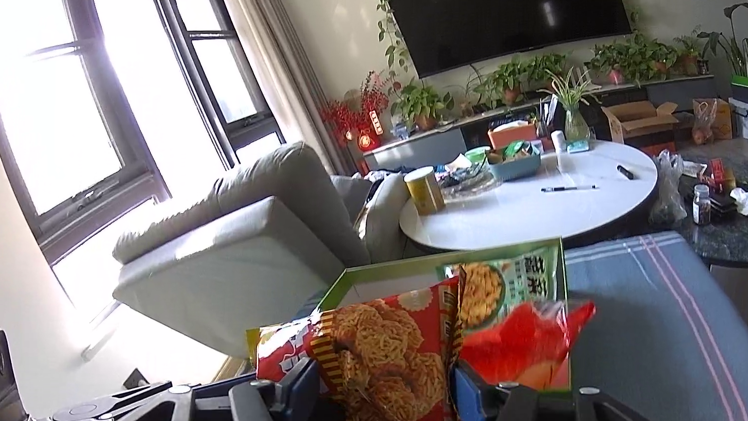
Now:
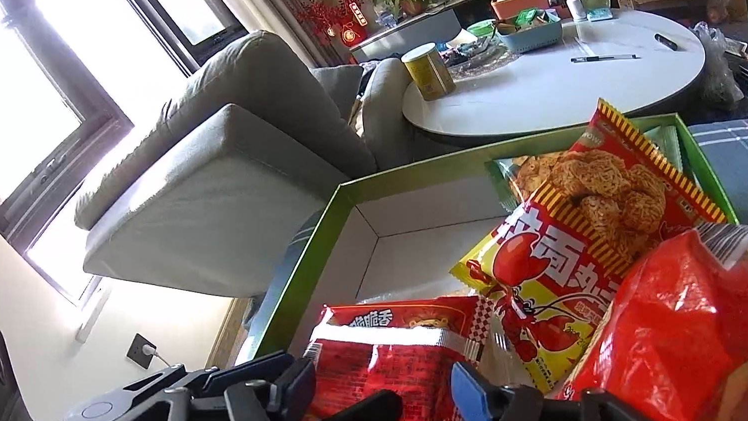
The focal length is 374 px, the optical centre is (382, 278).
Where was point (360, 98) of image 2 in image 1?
[366, 205]
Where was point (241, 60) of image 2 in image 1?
[285, 163]
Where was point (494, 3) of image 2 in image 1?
[491, 133]
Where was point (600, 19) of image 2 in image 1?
[578, 151]
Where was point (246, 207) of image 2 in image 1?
[268, 277]
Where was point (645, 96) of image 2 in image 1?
[595, 220]
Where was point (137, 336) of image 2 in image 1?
[136, 370]
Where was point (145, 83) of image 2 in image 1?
[180, 148]
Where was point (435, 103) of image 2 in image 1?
[427, 218]
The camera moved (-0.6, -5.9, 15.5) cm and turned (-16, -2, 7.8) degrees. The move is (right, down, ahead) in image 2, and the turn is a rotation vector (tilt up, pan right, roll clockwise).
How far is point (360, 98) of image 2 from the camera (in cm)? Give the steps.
In image 1: (366, 205)
Lens distortion: too large to triangulate
Depth ≈ 73.4 cm
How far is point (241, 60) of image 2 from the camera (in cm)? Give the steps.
In image 1: (285, 163)
Lens distortion: too large to triangulate
Depth ≈ 40.8 cm
